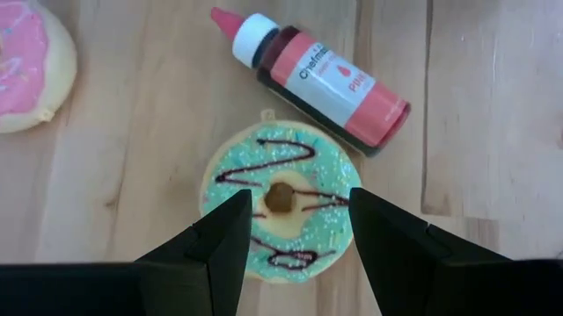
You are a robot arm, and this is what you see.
is the mint-green donut @ (x=281, y=203) left of the jaws

yes

Say whether the arm needs to shift left or right to align with the red bottle @ (x=326, y=79).

right

Along the approach direction, how far must the gripper still advance to reach the red bottle @ (x=326, y=79)?

4.5 cm

How far from the camera would you say the mint-green donut @ (x=281, y=203) is?

13.8 cm

In the wrist camera, up or down from the end effector centerline, how far is the red bottle @ (x=326, y=79)?

up 4.2 cm

